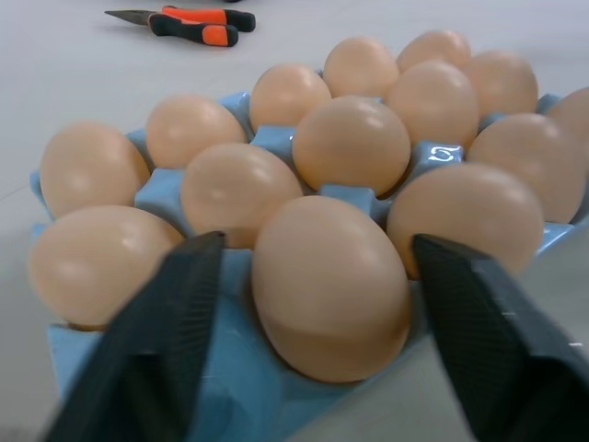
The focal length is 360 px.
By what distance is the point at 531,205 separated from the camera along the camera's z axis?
0.098 m

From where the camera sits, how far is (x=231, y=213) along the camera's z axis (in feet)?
0.349

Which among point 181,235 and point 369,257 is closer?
point 369,257

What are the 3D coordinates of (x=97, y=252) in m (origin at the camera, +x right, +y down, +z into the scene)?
(-0.053, 0.008, 0.097)

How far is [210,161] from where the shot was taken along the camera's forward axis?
4.32 inches

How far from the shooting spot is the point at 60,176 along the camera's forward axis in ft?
0.403

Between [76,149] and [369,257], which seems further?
[76,149]

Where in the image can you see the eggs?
[331,286]

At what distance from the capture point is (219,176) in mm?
107

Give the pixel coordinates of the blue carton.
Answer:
(441,155)

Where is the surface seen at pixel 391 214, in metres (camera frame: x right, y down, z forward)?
(0.031, -0.003, 0.114)

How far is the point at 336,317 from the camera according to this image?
0.266ft

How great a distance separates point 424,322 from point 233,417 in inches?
2.24

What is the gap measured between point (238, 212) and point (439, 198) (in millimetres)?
57

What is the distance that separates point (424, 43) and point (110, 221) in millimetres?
163

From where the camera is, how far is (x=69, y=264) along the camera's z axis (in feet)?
0.310

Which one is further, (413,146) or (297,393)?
(413,146)

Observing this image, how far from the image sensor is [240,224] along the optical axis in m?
0.107

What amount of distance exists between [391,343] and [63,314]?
0.087m
